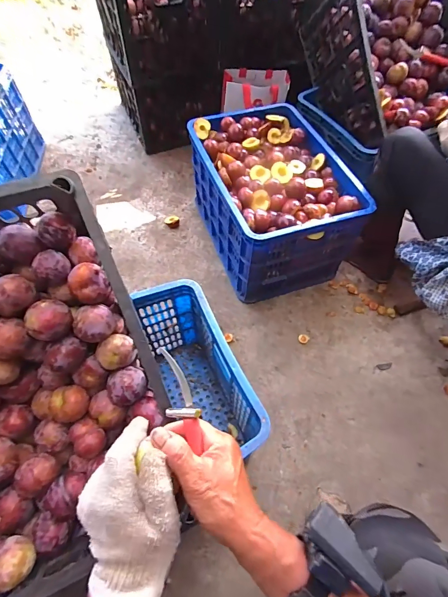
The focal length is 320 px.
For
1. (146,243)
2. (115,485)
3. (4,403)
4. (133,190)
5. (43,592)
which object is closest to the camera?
(115,485)

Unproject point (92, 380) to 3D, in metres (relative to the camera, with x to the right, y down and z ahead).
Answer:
(-0.201, 0.126, 0.493)

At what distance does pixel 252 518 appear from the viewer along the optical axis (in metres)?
0.30

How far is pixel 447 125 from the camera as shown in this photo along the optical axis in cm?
75.5

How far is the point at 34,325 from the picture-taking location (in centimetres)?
43.2

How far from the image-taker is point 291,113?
3.573 feet

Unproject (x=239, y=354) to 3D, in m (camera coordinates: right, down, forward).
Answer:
(0.045, 0.164, 0.944)

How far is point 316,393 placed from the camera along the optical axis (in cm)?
91.1

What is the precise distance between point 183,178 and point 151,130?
0.26 metres

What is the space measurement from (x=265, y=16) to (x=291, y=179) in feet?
2.50

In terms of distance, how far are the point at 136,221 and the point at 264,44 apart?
0.85m

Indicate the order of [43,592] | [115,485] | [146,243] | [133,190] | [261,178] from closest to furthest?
[115,485] → [43,592] → [261,178] → [146,243] → [133,190]

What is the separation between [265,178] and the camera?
36.87 inches

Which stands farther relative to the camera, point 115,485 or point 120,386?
point 120,386

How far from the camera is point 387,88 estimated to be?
1007 millimetres

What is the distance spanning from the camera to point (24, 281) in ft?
1.43

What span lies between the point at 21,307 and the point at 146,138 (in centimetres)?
118.8

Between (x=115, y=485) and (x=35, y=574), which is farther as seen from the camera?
(x=35, y=574)

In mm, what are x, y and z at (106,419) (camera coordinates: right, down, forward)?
(-180, 185, 496)

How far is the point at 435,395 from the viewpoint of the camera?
0.93 metres

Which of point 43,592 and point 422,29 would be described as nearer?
point 43,592

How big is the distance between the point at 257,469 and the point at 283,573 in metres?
0.55

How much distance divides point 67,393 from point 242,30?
4.630 ft
